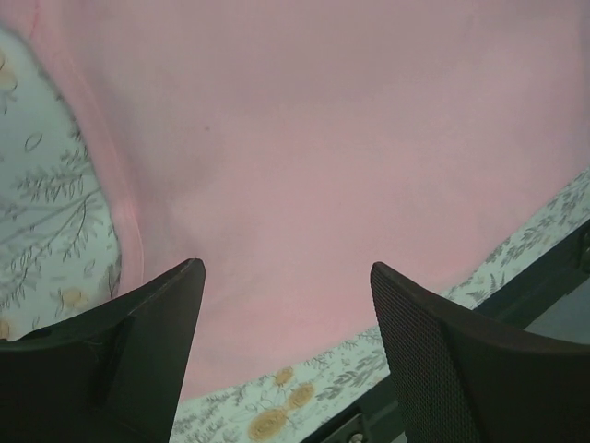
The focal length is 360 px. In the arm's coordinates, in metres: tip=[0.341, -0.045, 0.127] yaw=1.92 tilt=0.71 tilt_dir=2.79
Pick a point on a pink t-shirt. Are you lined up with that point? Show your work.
Pink t-shirt: pixel (323, 156)
Where the gripper would land if it went straight down: (206, 201)
Offset right in the image ≈ 0.090 m
Offset up in the image ≈ 0.023 m
Image right, in the arm's axes = (cos(yaw), sin(yaw)) = (cos(1.92), sin(1.92)) = (-0.342, 0.940)
Image up, in the arm's axes = (-sin(yaw), cos(yaw)) = (-0.940, -0.342)
Move = offset right × image right + offset up × image up = 0.090 × (-0.342, 0.940) + 0.023 × (-0.940, -0.342) = (-0.052, 0.077) m
New position = tip + move = (0.341, -0.045) + (-0.052, 0.077) = (0.289, 0.032) m
Distance to move = √((-0.052)² + 0.077²) = 0.093 m
Lined up (within 0.02 m)? 0.093 ≥ 0.02, so no
